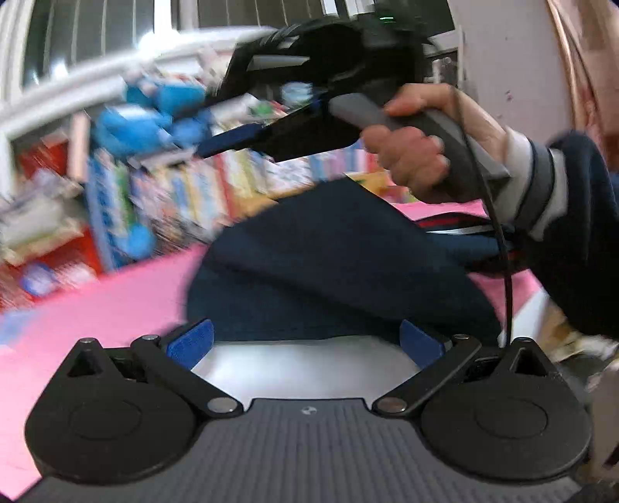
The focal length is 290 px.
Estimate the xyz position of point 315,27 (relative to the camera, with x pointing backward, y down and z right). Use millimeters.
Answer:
(-134, -134, 4)

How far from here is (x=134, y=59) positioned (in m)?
0.59

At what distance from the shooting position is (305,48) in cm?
14.5

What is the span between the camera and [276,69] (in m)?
0.15

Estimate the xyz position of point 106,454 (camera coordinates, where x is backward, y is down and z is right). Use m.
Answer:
(-0.035, 0.040, -0.040)

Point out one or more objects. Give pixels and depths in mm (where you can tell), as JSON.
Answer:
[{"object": "dark sleeve", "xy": [573, 232]}, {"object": "pink bedspread", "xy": [108, 310], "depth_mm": 413}]

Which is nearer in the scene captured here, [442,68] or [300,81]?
[300,81]

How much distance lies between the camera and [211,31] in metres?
0.65

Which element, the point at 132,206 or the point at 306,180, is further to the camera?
the point at 306,180

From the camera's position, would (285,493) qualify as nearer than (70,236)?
Yes

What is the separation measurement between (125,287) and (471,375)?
612mm

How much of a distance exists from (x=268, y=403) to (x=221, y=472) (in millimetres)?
24

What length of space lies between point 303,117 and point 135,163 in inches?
21.85

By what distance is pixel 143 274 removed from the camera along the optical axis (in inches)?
22.19

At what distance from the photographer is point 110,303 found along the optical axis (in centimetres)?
43.6

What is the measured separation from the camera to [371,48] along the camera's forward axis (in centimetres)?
13.3

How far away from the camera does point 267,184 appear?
756 millimetres

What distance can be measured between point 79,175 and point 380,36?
639 millimetres
